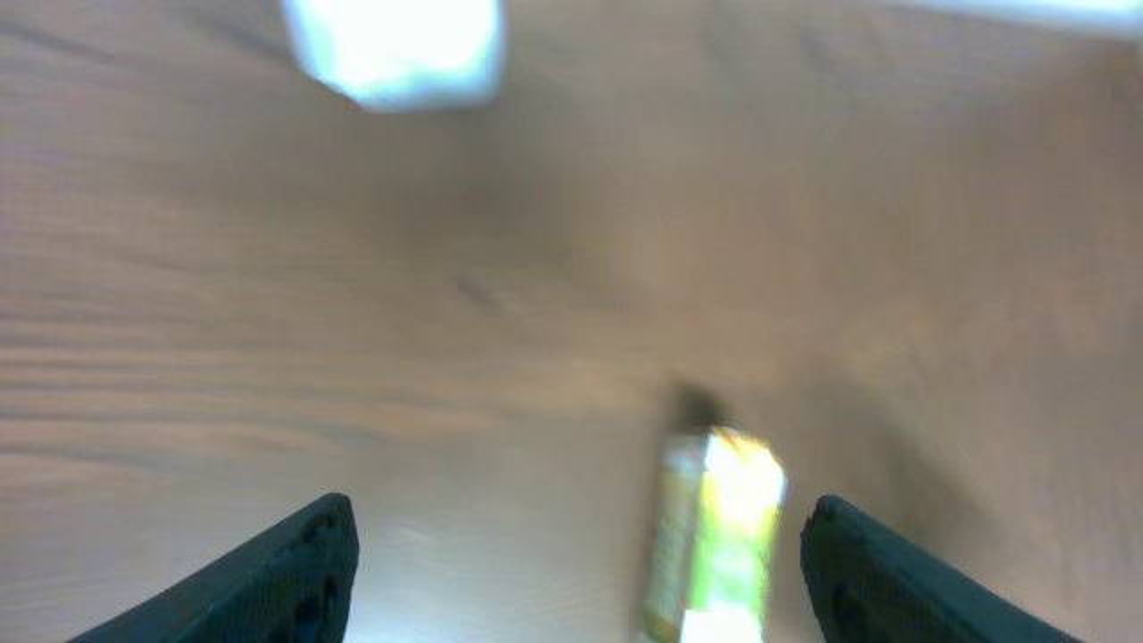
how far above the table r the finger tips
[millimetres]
226 millimetres

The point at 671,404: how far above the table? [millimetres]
0 millimetres

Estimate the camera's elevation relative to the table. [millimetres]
322 millimetres

